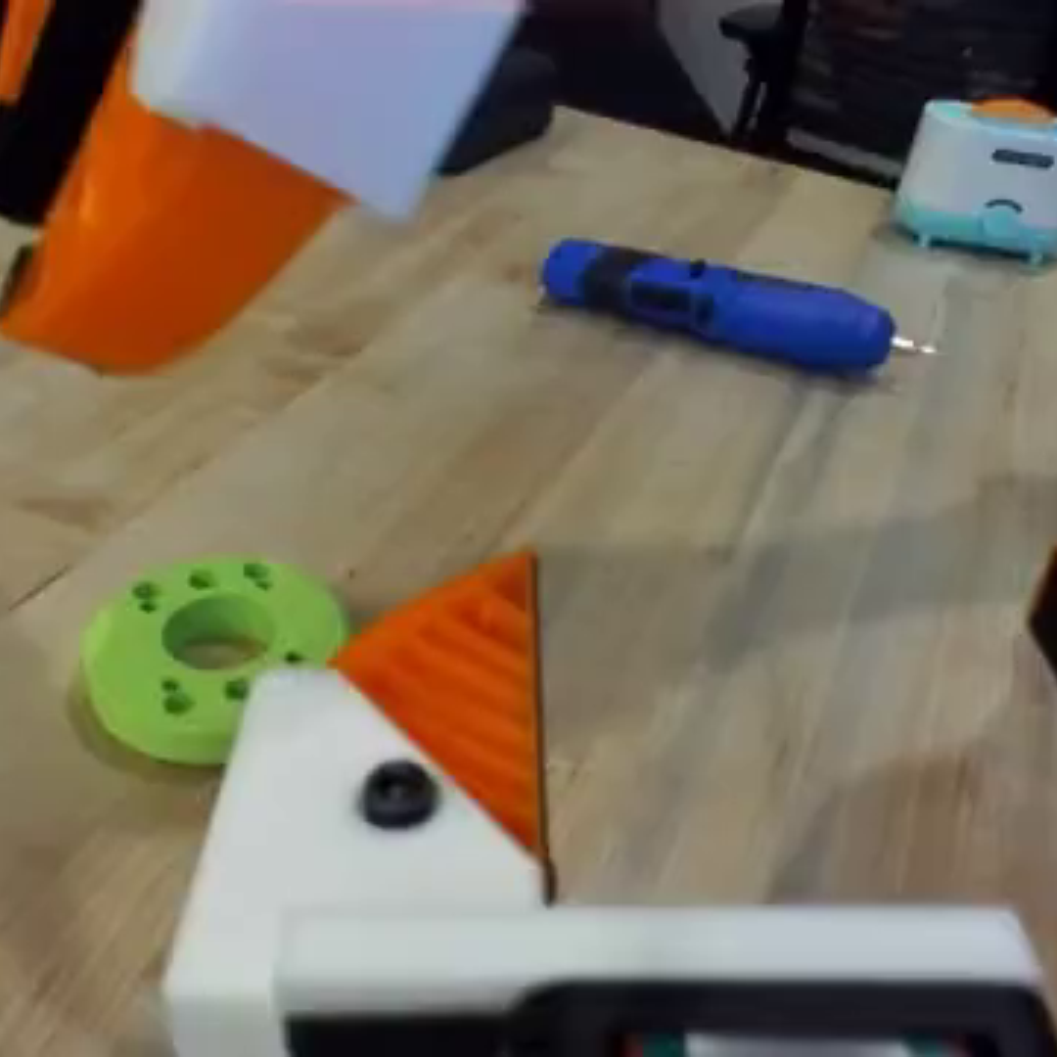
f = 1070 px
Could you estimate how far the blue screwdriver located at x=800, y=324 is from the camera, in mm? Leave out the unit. 594
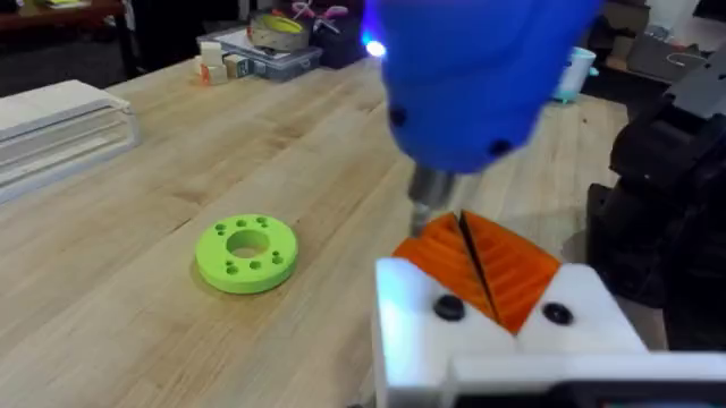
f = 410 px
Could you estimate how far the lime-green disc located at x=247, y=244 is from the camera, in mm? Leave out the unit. 390
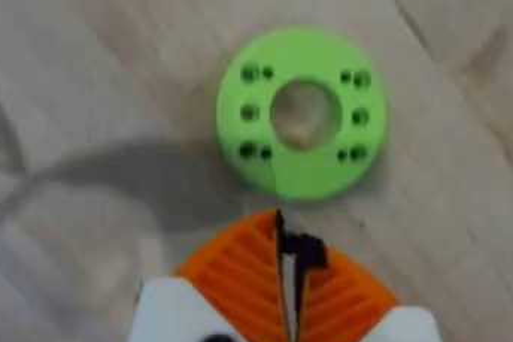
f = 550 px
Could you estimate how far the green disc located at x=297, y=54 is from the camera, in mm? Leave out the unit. 266
